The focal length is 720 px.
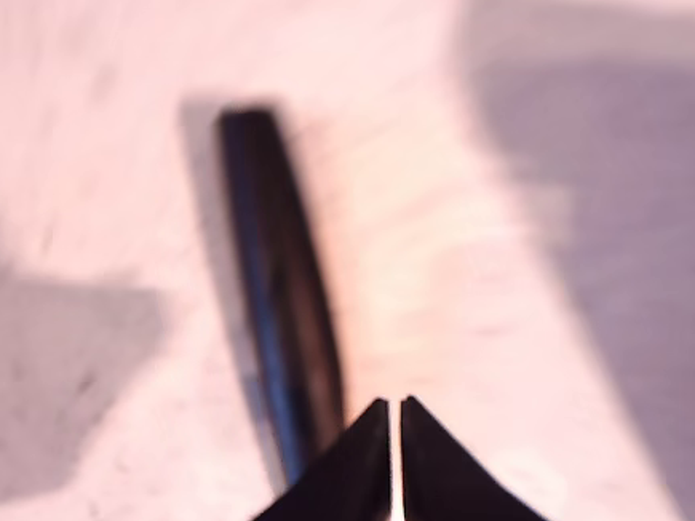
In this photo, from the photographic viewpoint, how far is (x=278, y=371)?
0.599 ft

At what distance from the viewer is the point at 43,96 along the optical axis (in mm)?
178

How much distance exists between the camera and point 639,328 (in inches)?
9.37

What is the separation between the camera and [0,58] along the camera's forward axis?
175mm

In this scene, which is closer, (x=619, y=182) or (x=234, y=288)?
(x=234, y=288)

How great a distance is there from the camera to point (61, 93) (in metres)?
0.180

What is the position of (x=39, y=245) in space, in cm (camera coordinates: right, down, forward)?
(-7.4, -0.4, 17.7)

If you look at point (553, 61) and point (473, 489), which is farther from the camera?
point (553, 61)

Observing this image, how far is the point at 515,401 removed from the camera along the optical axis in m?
0.220

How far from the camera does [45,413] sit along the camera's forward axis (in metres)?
0.176

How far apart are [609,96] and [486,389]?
0.106 meters

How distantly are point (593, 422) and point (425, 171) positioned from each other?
98 millimetres

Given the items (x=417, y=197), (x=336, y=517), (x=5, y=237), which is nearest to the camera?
(x=336, y=517)

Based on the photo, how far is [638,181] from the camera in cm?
24.1

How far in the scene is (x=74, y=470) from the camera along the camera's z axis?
0.584 feet

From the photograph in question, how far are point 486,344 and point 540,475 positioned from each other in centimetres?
4.5

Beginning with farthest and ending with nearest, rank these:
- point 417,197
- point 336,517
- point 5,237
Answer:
1. point 417,197
2. point 5,237
3. point 336,517

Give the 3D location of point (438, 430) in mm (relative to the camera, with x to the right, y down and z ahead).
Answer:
(15, 27, 115)

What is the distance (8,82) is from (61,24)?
0.019 m

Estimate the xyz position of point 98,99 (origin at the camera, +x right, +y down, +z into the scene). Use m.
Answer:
(-0.061, -0.040, 0.183)

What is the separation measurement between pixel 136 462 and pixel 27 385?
0.032m

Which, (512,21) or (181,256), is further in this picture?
(512,21)

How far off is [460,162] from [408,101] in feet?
0.080
